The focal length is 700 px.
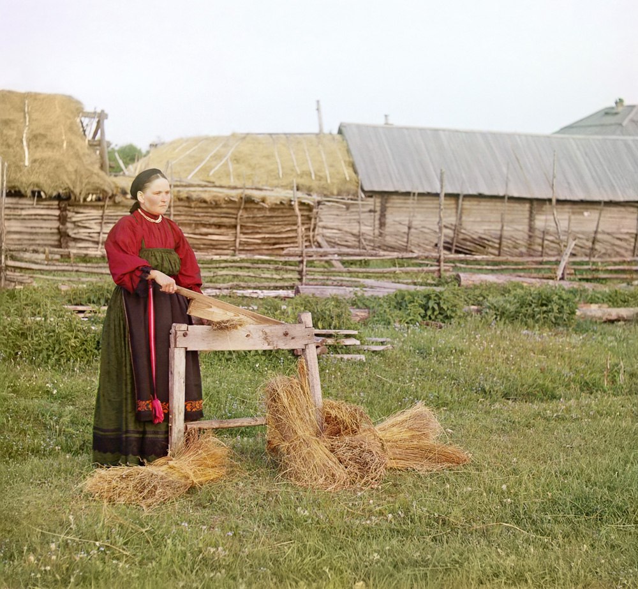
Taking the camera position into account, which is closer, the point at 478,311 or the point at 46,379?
the point at 46,379

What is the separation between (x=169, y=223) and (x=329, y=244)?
14.4 m

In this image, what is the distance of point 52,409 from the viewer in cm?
511

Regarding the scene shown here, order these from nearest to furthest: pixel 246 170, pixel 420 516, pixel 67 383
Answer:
pixel 420 516 < pixel 67 383 < pixel 246 170

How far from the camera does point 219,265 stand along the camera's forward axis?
16.1m

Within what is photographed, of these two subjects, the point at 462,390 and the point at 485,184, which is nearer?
the point at 462,390

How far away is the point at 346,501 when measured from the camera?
11.7 feet

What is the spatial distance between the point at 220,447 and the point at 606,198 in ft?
62.4

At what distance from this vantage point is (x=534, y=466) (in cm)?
409

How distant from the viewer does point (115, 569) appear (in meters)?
2.72

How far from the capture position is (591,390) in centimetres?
643

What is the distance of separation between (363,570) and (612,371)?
4744mm

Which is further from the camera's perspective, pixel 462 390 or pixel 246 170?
pixel 246 170

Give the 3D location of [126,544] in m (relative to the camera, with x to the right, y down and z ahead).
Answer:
(-0.83, 1.07, 3.03)

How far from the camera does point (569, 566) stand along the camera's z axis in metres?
2.88

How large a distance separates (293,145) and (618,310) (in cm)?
1316

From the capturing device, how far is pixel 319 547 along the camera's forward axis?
3.00m

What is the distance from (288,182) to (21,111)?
22.0ft

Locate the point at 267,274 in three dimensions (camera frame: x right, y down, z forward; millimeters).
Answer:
(-1105, -434, 14961)

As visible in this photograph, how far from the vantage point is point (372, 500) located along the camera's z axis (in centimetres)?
349

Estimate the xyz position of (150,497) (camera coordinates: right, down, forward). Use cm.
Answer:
(-84, 101, 350)

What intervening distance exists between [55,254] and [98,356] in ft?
31.2

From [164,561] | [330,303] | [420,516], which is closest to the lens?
[164,561]
